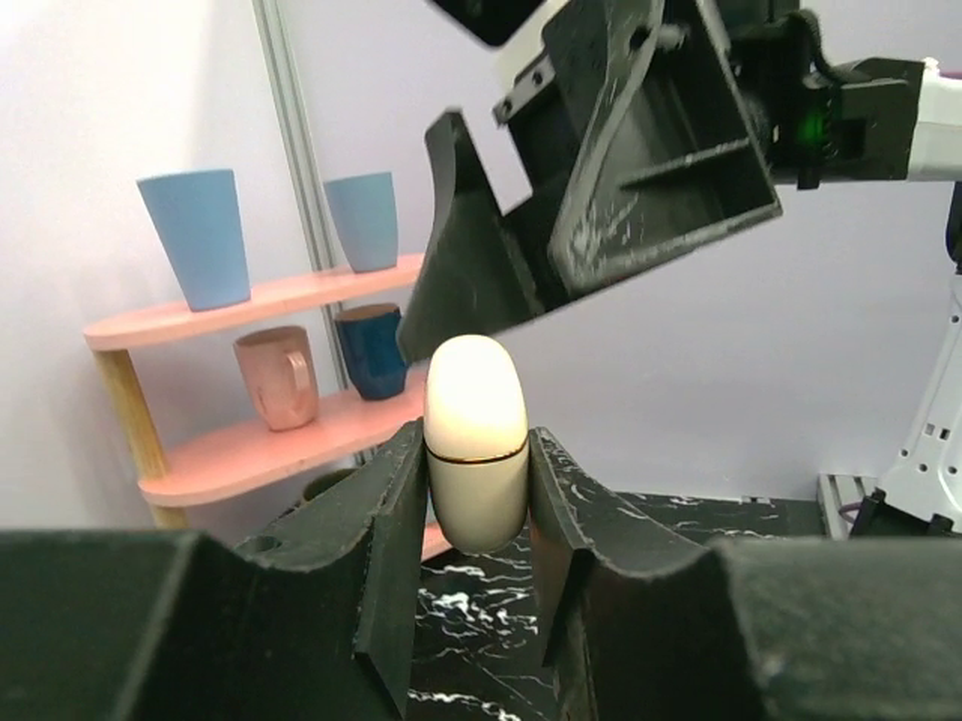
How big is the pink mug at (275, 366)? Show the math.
True size ~ 12.0 cm
Edge pixels: (267, 329), (290, 429)
Size in pixels = sqrt((290 - 267)**2 + (429 - 329)**2) = 103 px
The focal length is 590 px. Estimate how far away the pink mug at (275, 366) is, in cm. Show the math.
Distance = focal length * true size / size in pixels = 590 * 12.0 / 103 = 68.7 cm
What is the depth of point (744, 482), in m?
0.830
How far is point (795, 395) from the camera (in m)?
0.773
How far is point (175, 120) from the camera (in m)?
0.737
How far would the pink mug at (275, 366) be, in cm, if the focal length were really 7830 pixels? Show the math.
Distance = focal length * true size / size in pixels = 7830 * 12.0 / 103 = 912.2 cm
